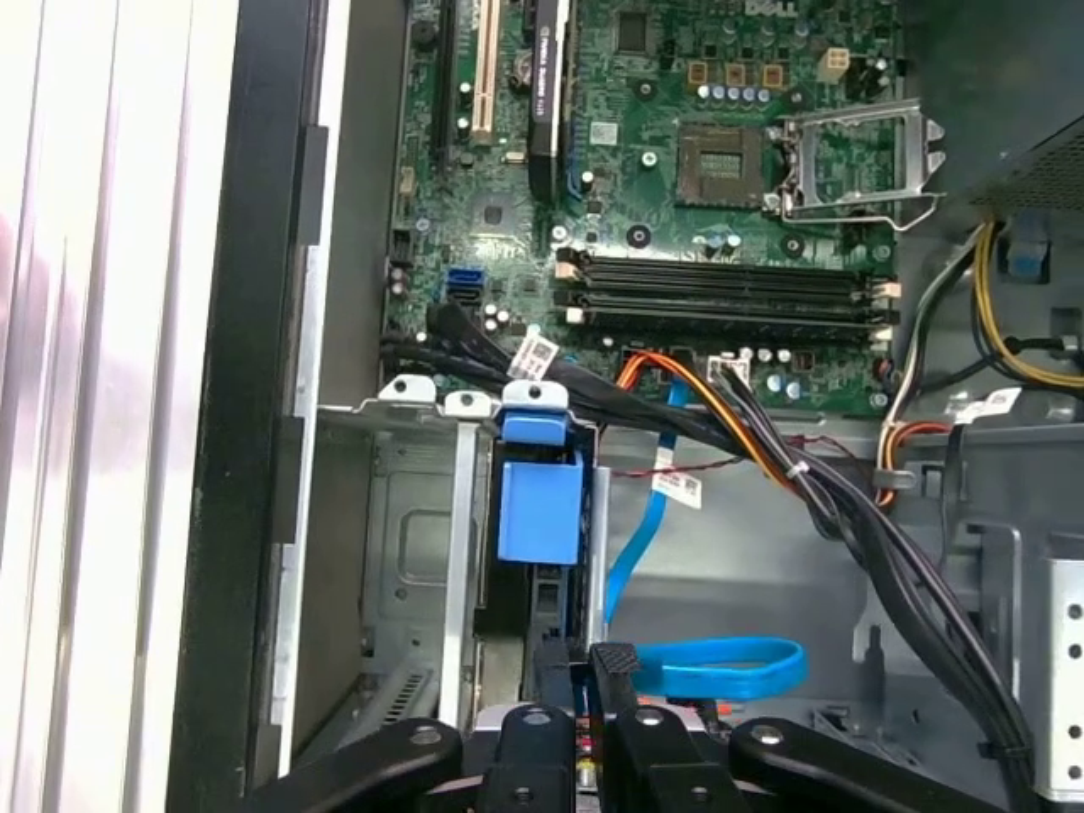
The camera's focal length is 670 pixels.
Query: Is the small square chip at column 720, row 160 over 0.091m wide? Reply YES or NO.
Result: NO.
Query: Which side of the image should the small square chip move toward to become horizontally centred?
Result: left
